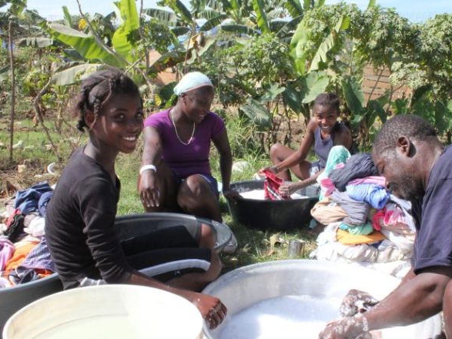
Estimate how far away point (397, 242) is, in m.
2.623
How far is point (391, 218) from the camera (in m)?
2.590
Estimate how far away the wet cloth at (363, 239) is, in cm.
269.1
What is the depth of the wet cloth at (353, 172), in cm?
275.4
